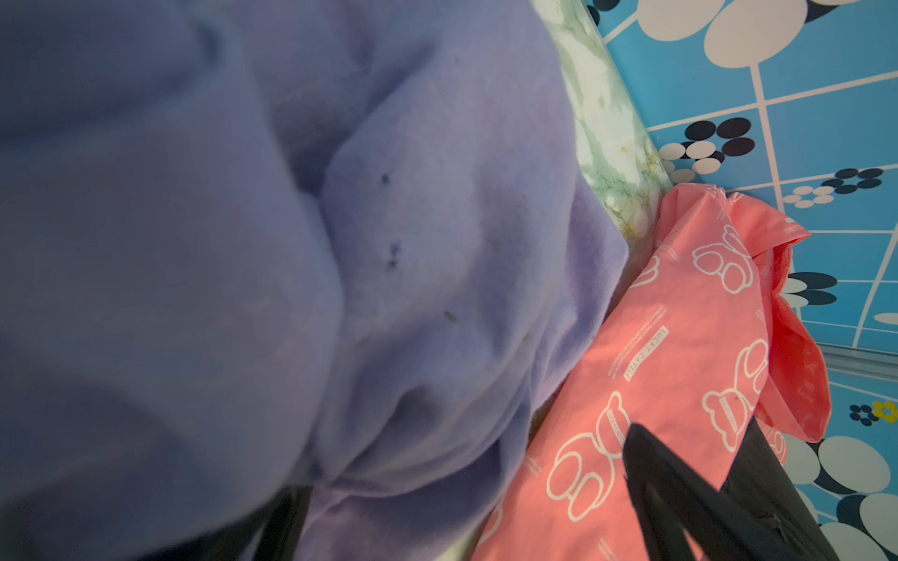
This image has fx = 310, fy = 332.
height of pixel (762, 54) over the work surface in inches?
2.8 inches.

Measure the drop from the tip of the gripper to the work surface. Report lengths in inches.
1.7 inches.

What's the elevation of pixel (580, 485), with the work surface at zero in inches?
1.0 inches.

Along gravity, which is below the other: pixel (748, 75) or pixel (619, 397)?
Pixel (619, 397).

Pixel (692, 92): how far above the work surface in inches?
0.9 inches.

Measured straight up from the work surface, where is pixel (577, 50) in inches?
0.0 inches.

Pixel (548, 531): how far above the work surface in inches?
0.8 inches.

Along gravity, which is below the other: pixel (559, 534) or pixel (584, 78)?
Pixel (584, 78).

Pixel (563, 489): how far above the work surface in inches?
0.8 inches.

